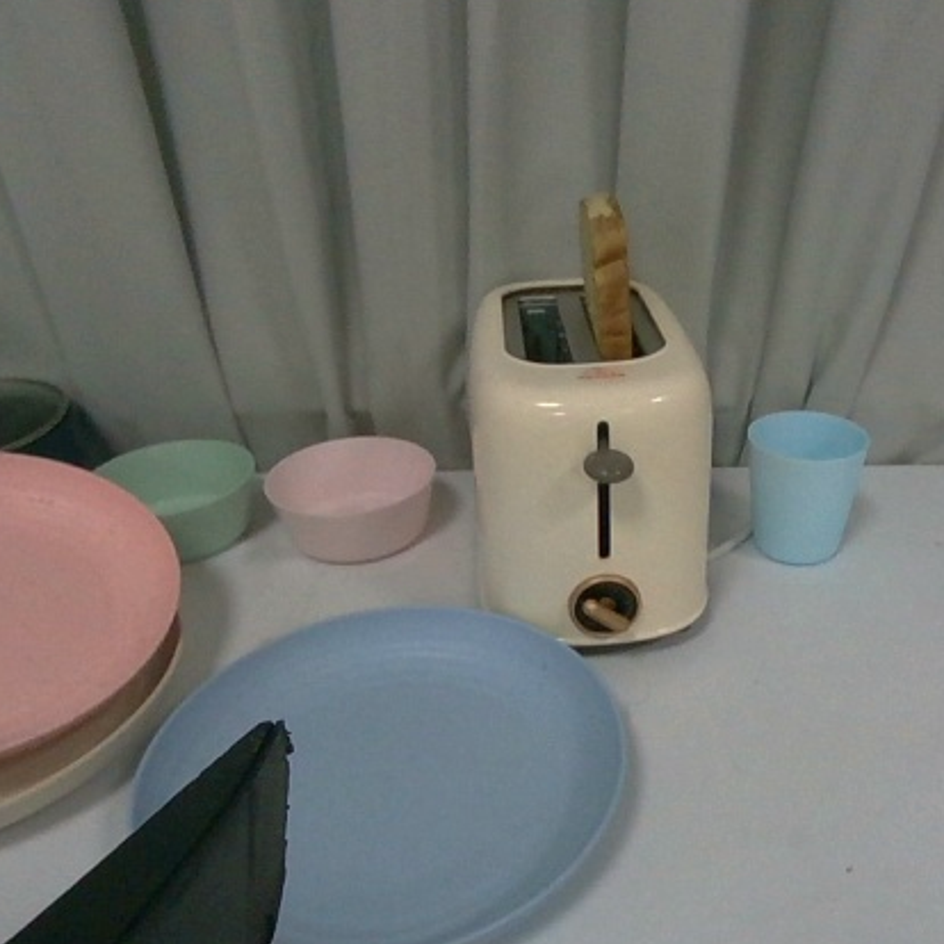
> For the blue plate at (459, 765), what's the left/right correction for the gripper?
left by 5.3 cm
> Range to the blue plate?
44.7 cm
